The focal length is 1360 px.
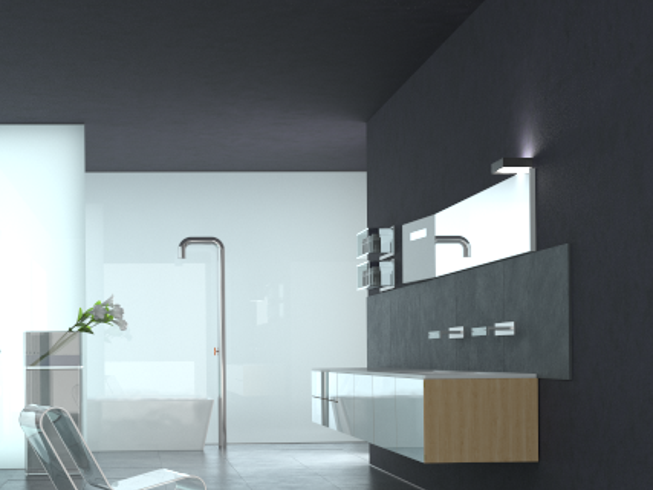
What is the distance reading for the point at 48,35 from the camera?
1088 cm

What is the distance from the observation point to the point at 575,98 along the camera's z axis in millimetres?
8105

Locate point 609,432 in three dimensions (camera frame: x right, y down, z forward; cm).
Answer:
(153, 102, 744)

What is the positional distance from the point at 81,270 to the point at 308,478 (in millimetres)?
3528

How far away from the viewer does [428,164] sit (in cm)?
1205

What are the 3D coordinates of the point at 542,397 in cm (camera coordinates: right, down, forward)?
(136, 97, 866)

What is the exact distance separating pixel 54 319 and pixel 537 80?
24.4ft

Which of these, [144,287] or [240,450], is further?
[144,287]

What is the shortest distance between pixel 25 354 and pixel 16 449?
131 centimetres

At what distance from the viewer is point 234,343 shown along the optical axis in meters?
18.7

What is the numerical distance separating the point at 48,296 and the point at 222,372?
3828 mm

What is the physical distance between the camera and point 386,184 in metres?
14.1

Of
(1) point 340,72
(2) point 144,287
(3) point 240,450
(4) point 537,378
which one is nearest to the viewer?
(4) point 537,378

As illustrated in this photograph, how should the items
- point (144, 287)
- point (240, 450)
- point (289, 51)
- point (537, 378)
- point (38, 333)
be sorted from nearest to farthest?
1. point (537, 378)
2. point (289, 51)
3. point (38, 333)
4. point (240, 450)
5. point (144, 287)

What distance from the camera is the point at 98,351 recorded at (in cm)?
1846

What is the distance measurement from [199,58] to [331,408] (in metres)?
3.44

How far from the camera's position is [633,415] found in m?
7.09

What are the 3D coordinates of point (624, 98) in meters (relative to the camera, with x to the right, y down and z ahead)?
(1.54, -0.75, 7.31)

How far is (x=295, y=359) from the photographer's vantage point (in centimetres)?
1883

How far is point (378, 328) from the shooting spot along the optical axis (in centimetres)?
1436

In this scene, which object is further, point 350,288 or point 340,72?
point 350,288

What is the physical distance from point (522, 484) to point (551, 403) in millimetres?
864
